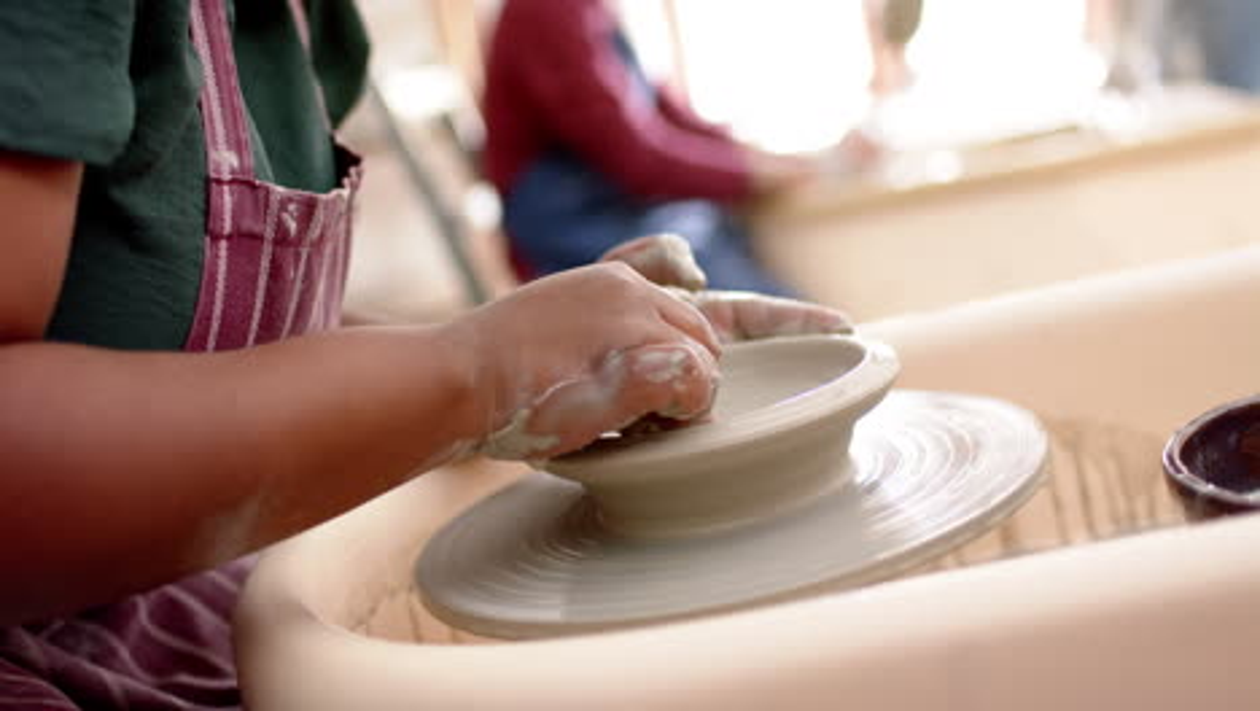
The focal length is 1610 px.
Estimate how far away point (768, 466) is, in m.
0.804
